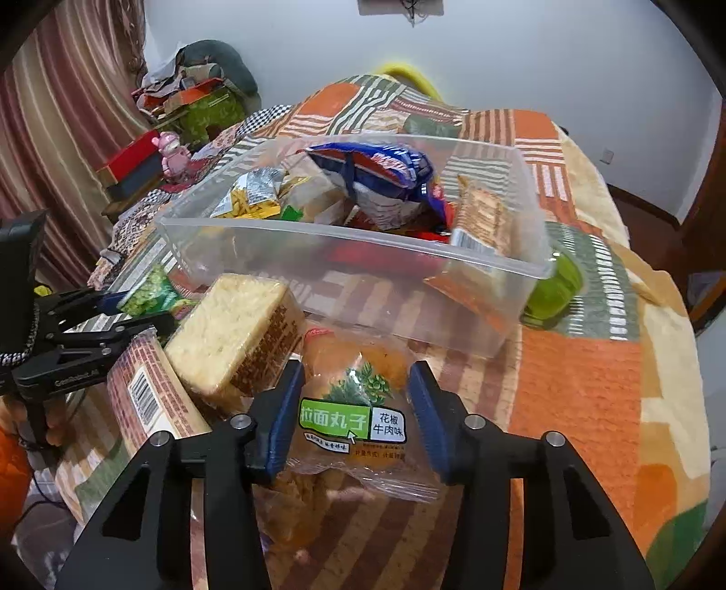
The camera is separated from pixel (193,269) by 203 mm.
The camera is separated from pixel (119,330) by 136 mm.
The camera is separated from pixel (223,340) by 131 mm.
